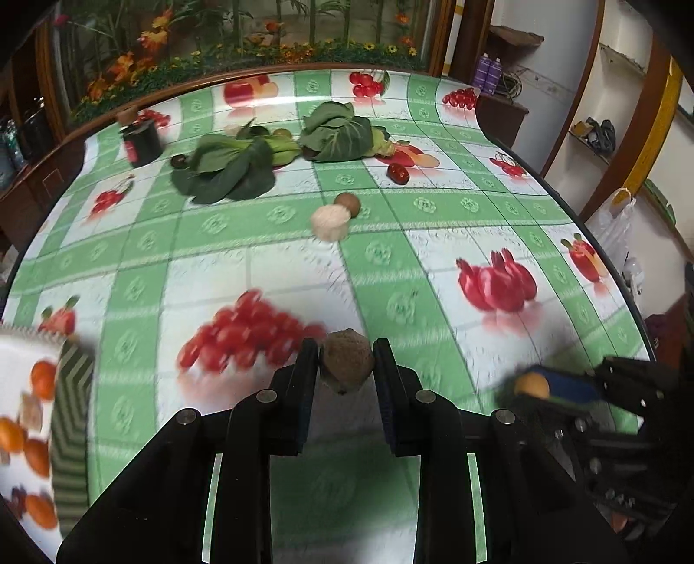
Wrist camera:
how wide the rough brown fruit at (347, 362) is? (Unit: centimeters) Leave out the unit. 2.3
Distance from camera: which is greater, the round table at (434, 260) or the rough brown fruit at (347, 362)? round table
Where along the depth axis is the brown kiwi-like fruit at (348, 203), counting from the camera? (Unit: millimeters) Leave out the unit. 205
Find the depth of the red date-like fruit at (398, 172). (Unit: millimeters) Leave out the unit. 255
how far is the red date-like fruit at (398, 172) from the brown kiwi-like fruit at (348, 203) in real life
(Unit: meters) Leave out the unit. 0.088
